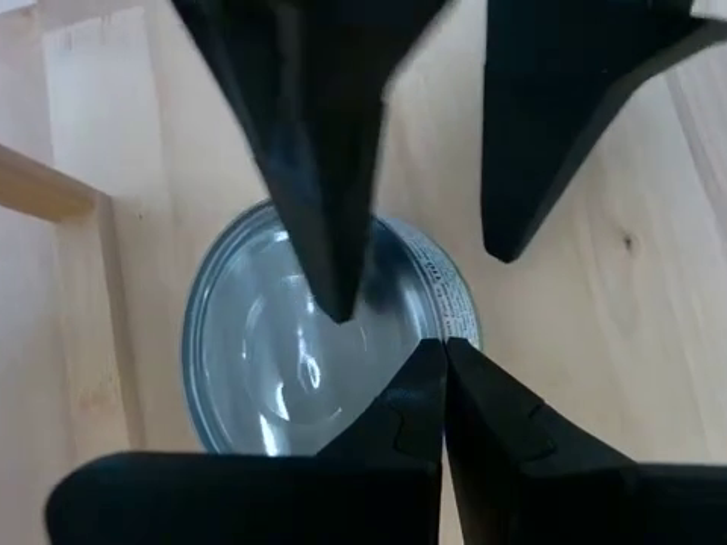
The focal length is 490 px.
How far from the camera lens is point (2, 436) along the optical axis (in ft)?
0.608

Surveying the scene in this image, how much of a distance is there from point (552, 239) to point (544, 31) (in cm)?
7.0

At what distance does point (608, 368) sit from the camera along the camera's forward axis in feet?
0.508

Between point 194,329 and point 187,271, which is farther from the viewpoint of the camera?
point 187,271

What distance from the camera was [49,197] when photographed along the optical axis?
176mm

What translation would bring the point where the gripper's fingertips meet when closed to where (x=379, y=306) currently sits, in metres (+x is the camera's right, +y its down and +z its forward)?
(-0.013, -0.012, 0.010)

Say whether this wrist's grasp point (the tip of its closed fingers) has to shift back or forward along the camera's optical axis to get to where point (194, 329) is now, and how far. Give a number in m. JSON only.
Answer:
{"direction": "forward", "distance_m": 0.025}

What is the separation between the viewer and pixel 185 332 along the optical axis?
0.135 meters

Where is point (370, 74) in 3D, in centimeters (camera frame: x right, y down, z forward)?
(0.1, -2.9, 7.3)

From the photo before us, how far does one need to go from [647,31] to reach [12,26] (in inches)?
9.65

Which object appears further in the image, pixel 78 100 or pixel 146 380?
pixel 78 100

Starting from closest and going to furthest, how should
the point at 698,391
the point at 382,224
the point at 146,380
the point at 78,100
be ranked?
1. the point at 382,224
2. the point at 698,391
3. the point at 146,380
4. the point at 78,100

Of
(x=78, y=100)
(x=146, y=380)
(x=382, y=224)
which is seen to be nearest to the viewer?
(x=382, y=224)

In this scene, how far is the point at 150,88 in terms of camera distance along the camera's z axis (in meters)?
0.201

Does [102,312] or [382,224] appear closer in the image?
[382,224]

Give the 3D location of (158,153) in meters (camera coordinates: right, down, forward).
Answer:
(-0.079, -0.046, 0.195)

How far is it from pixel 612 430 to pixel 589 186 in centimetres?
8.2

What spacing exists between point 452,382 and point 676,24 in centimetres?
9.0

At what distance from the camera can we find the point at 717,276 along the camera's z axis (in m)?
0.154

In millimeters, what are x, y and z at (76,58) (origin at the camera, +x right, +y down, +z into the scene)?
(-118, -89, 209)

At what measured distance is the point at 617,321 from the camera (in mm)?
157

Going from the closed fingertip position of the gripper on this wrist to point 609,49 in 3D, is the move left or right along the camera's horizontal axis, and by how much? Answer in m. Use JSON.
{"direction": "right", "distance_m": 0.040}

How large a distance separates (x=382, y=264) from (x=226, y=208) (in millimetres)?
90

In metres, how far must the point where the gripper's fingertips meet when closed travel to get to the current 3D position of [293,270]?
0.045

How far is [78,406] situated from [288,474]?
0.180 metres

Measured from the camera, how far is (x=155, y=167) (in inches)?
7.65

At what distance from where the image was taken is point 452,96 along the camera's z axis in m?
0.179
